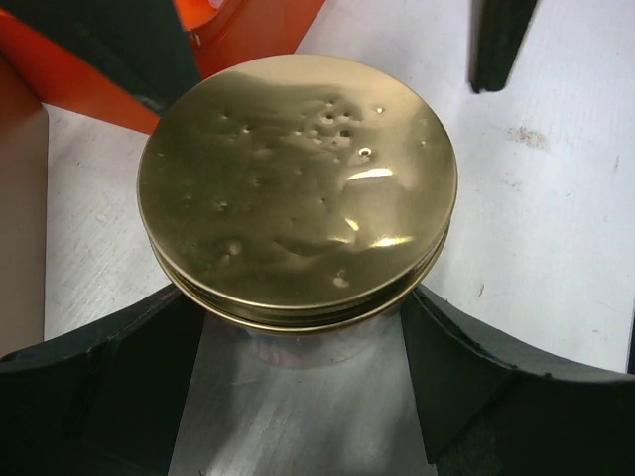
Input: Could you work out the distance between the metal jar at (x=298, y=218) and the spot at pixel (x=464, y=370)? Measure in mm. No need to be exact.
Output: 49
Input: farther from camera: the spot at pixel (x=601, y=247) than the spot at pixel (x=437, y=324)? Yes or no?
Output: yes
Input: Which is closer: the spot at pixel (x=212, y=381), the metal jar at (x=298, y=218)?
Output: metal jar at (x=298, y=218)
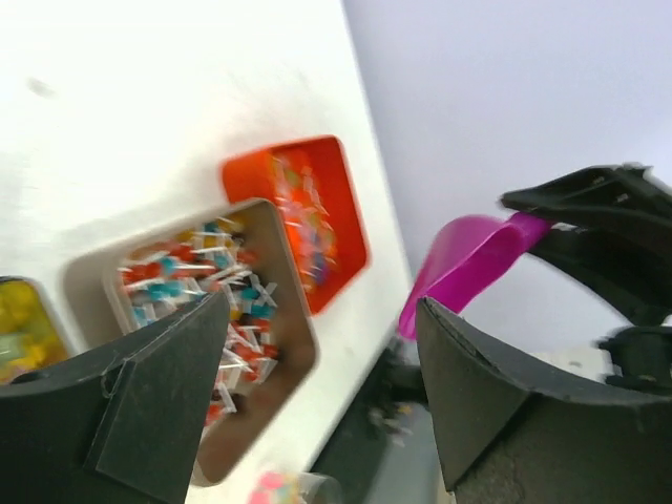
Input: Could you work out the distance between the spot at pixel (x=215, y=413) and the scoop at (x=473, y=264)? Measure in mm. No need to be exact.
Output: 255
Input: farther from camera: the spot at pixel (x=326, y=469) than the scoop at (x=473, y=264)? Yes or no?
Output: yes
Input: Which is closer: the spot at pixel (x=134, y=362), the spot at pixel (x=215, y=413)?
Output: spot at pixel (x=134, y=362)
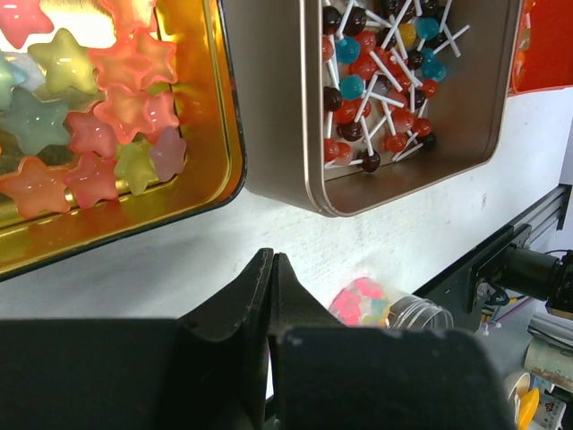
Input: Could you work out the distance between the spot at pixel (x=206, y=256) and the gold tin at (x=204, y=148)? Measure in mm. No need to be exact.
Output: 61
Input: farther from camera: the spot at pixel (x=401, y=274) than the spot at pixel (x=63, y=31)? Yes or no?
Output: yes
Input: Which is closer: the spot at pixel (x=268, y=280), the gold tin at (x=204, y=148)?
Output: spot at pixel (x=268, y=280)
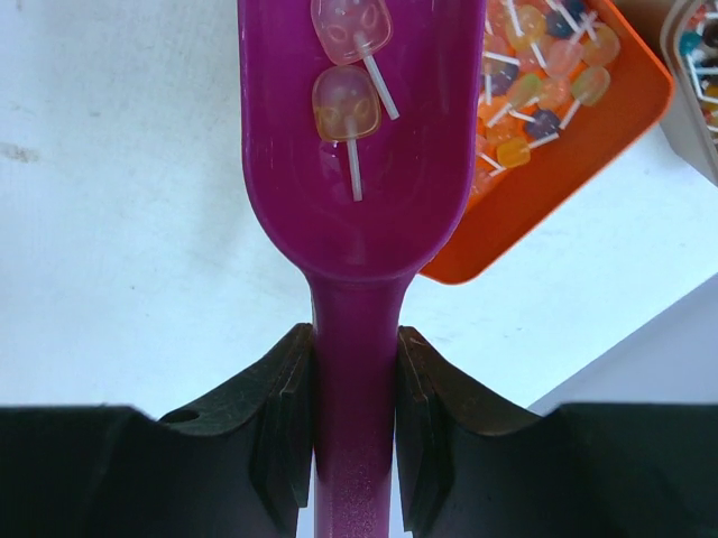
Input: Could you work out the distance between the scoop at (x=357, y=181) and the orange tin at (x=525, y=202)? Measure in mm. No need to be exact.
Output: 242
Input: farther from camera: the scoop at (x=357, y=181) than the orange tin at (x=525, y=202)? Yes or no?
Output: no
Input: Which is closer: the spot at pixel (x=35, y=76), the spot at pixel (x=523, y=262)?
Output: spot at pixel (x=35, y=76)
